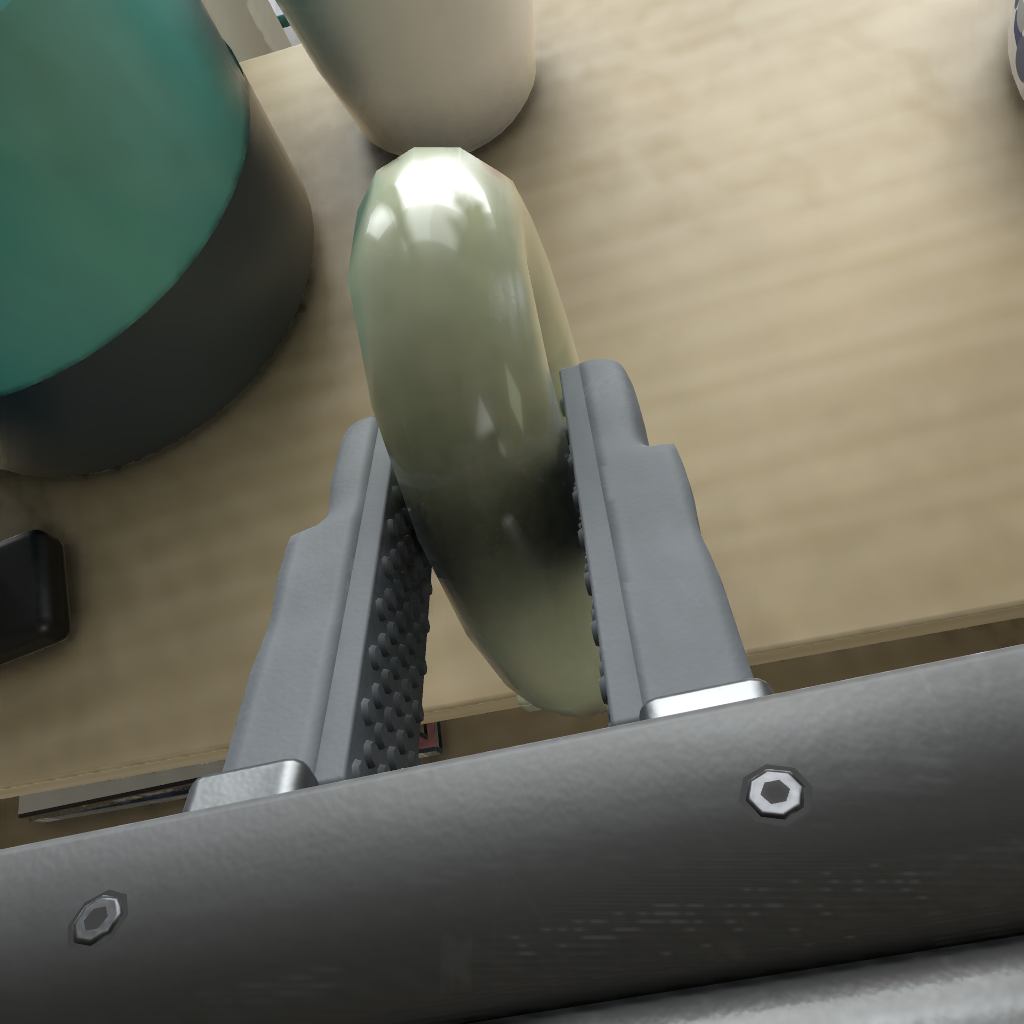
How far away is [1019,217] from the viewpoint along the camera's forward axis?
320 millimetres

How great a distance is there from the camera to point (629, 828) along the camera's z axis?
0.062 meters

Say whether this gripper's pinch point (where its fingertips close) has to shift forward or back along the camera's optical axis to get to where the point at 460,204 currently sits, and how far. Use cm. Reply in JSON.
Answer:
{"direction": "back", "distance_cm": 3.2}

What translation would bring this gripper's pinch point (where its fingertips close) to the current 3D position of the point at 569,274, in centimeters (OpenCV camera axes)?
(2.5, -8.0, 19.9)

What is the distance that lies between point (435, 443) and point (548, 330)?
2.98 inches

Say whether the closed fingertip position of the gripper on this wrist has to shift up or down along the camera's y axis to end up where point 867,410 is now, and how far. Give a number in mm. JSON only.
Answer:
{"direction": "up", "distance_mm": 22}

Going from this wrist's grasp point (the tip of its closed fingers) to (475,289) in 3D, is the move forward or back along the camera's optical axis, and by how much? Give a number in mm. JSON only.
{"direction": "back", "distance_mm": 36}

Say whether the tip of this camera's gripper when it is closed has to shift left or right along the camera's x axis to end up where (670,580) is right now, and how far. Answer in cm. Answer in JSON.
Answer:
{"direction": "right", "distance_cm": 2.0}

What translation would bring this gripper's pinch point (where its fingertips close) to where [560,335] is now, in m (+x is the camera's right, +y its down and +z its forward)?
(0.013, -0.025, 0.040)

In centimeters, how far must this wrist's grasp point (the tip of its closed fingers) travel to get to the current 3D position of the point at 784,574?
16.6

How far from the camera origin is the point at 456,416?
0.118 meters

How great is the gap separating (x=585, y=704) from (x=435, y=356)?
0.273ft

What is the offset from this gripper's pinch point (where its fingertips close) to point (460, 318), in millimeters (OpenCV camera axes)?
(-4, -12, -37)

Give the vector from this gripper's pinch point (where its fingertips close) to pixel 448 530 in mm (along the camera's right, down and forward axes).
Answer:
(-6, 15, -28)

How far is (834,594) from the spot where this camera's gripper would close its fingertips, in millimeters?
171

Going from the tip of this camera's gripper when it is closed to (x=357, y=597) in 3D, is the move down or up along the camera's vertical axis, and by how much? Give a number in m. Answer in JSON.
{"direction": "down", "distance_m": 0.023}

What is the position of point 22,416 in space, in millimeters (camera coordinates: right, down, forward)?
(-171, -33, 317)

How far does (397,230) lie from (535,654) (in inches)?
2.65

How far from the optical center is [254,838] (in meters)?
0.070

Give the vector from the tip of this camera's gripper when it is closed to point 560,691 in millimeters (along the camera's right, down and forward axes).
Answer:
(11, 44, 6)
